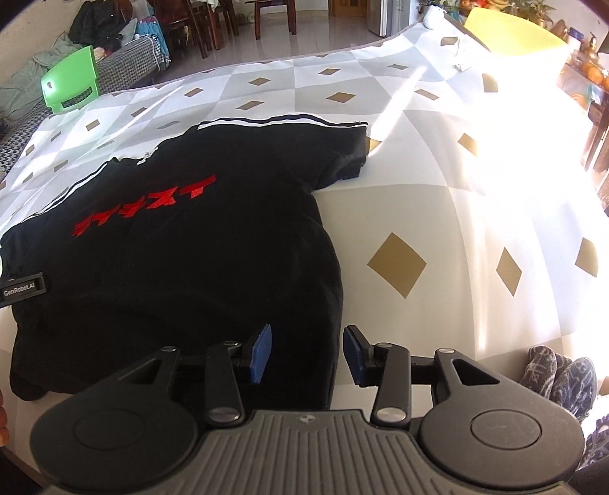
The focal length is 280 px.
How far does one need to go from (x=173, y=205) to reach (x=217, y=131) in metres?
0.145

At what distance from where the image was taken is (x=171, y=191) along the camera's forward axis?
294 millimetres

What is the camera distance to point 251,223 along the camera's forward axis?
0.809 feet

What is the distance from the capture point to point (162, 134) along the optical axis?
0.424 meters

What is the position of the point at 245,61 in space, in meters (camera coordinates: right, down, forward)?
(-0.427, -1.402, 1.573)

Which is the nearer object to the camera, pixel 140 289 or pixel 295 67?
pixel 140 289

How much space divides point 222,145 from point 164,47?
1.979 meters

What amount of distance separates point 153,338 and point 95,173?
358mm

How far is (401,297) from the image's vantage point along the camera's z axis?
0.215 meters

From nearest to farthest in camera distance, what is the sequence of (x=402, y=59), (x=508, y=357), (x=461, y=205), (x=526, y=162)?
(x=508, y=357)
(x=461, y=205)
(x=526, y=162)
(x=402, y=59)

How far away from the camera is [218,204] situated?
0.861 feet

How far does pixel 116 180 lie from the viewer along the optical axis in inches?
12.81

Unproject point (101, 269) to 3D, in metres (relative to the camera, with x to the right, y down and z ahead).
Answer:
(-0.214, 0.006, 0.238)

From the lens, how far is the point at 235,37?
2149 mm

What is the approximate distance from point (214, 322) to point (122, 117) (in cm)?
73.0

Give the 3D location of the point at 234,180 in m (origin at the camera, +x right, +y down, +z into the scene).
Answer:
(-0.078, -0.089, 0.288)

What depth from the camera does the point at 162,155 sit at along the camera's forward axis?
33.0 cm

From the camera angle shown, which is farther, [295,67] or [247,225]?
[295,67]

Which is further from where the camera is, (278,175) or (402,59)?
(402,59)

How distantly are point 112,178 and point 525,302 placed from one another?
1.787ft

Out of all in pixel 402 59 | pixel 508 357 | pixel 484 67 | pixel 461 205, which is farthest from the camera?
pixel 402 59

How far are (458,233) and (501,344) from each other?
11.4cm

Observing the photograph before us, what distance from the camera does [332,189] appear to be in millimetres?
281
